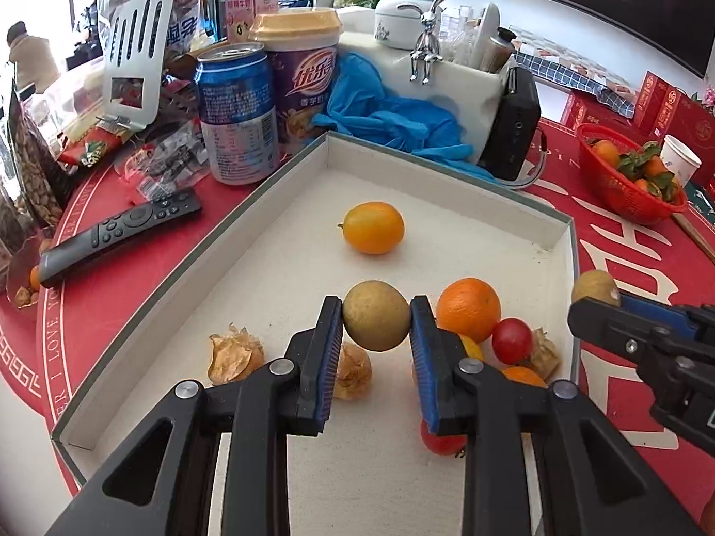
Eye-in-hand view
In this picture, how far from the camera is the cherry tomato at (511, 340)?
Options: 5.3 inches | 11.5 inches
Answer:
5.3 inches
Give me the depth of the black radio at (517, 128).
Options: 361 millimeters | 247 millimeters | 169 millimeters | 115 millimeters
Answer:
247 millimeters
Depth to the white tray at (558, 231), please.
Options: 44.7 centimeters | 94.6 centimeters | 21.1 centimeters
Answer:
21.1 centimeters
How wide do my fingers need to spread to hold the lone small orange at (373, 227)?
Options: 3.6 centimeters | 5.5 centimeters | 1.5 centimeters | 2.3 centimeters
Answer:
3.6 centimeters
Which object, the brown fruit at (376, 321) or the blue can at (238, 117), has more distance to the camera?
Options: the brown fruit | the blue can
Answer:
the blue can
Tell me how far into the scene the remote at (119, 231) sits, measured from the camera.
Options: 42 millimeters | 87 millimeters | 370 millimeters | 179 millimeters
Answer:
179 millimeters
